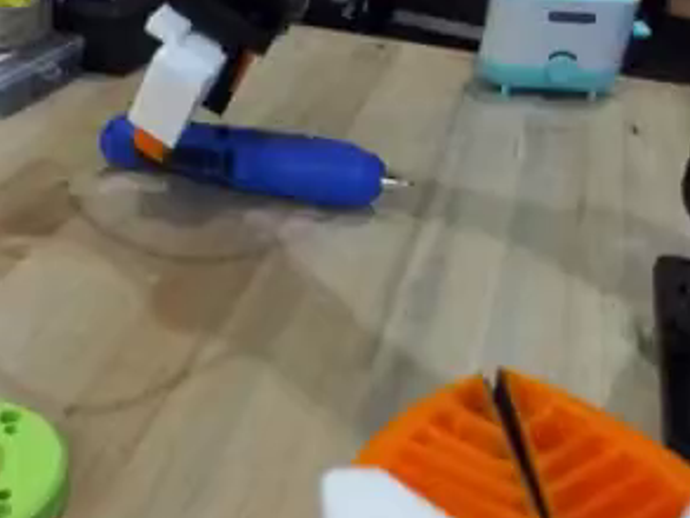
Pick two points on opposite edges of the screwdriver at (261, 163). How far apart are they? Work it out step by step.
Physical size ≈ 22.1 cm
Opposite edges: (99, 142), (402, 182)
Size in the image = √((402 - 99)² + (182 - 142)²) = 306 px
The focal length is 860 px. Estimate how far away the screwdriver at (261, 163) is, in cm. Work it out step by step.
Depth = focal length × physical size / size in the image = 860 × 22.1 / 306 = 62.1 cm
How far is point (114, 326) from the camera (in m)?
0.482
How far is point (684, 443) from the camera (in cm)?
42.0
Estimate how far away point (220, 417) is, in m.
0.426
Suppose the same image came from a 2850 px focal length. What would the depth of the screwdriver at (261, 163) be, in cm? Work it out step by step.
Depth = focal length × physical size / size in the image = 2850 × 22.1 / 306 = 205.8 cm
